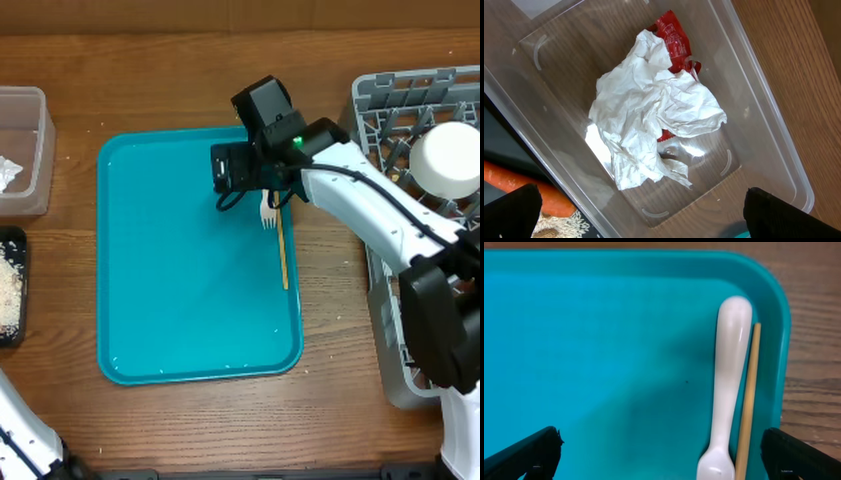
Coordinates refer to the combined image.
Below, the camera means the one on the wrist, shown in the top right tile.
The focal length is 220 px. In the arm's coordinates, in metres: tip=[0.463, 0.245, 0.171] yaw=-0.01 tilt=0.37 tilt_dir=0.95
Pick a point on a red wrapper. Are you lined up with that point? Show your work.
Red wrapper: at (672, 36)
Going straight down, the gripper lands at: (615, 131)
Gap right in the picture ≈ 0.058 m
Gap up in the picture ≈ 0.098 m
Picture right, in the arm's axes = (cos(yaw), sin(yaw)) = (cos(-0.01), sin(-0.01)) = (1.000, -0.010)
Picture up, in the arm's axes = (-sin(yaw), cos(yaw)) = (0.010, 1.000)
Move = gap right · picture right + gap up · picture up = 0.058 · (1.000, -0.010) + 0.098 · (0.010, 1.000) = (0.059, 0.097) m
Target = tip + move = (0.463, 0.245) + (0.059, 0.097) = (0.522, 0.342) m
Distance to move = √(0.059² + 0.097²) = 0.114 m
Lined up (within 0.02 m)? 0.114 ≥ 0.02, so no
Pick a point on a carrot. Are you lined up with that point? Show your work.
Carrot: at (509, 178)
Going straight down, the gripper lands at: (615, 131)
Gap right in the picture ≈ -0.112 m
Gap up in the picture ≈ -0.052 m
Picture right, in the arm's axes = (cos(yaw), sin(yaw)) = (cos(-0.01), sin(-0.01)) = (1.000, -0.010)
Picture up, in the arm's axes = (-sin(yaw), cos(yaw)) = (0.010, 1.000)
Move = gap right · picture right + gap up · picture up = -0.112 · (1.000, -0.010) + (-0.052) · (0.010, 1.000) = (-0.113, -0.051) m
Target = tip + move = (0.463, 0.245) + (-0.113, -0.051) = (0.350, 0.194) m
Distance to move = √((-0.113)² + (-0.051)²) = 0.124 m
Lined up (within 0.02 m)? 0.124 ≥ 0.02, so no
